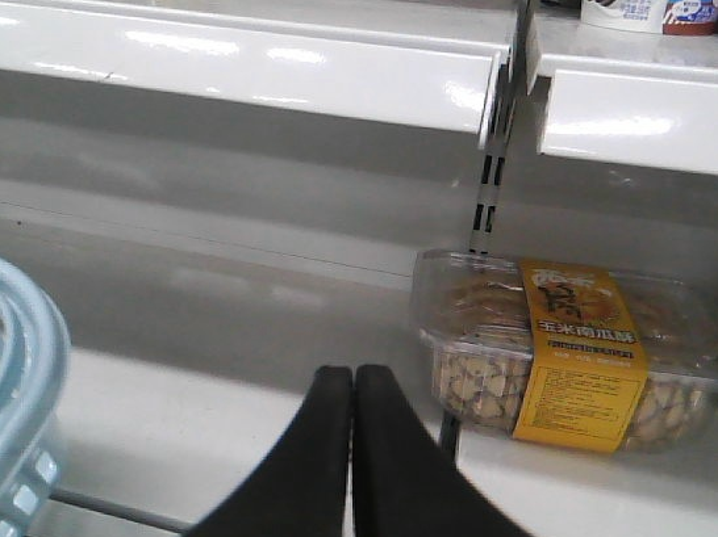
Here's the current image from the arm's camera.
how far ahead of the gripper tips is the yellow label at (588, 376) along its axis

27.6 centimetres

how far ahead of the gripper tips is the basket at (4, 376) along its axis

11.0 centimetres

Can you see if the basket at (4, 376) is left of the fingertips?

yes

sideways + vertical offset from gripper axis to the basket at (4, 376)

12.8 centimetres to the left / 5.9 centimetres down

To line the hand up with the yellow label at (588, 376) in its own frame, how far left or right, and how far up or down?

15.9 centimetres to the right / 16.3 centimetres down

